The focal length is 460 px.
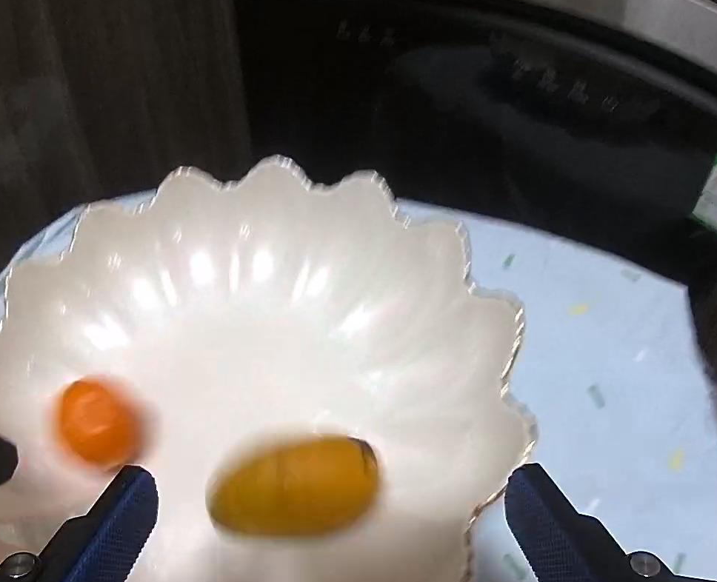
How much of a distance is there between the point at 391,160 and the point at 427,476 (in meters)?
0.387

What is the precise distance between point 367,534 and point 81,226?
0.242 meters

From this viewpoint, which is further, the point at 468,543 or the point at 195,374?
the point at 195,374

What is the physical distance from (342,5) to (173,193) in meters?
0.284

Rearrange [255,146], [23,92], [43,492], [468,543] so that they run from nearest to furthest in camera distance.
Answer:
[468,543], [43,492], [23,92], [255,146]

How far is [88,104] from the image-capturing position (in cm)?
43.3

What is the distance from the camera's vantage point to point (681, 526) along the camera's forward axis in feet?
0.570

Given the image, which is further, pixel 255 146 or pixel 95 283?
pixel 255 146

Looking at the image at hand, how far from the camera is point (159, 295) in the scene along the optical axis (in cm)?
27.0

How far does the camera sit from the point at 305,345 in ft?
0.850

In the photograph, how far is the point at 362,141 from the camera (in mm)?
508

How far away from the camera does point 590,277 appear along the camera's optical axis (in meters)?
0.305

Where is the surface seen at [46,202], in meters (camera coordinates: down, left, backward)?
(-0.115, 0.364, -0.443)

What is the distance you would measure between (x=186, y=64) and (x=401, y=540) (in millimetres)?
586

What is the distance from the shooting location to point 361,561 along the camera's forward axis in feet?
0.535

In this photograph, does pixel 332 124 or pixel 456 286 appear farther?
pixel 332 124

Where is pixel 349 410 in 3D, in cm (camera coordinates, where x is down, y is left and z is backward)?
(6.2, 0.4, -23.0)

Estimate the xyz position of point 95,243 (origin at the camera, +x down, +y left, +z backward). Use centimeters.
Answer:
(-3.3, 16.3, -25.3)

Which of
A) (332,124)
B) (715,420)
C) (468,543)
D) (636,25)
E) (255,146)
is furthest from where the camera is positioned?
(255,146)

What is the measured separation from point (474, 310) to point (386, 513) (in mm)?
103

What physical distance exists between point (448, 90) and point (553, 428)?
31.7 cm

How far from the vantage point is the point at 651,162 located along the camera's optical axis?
12.26 inches

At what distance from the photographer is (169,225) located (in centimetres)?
27.3
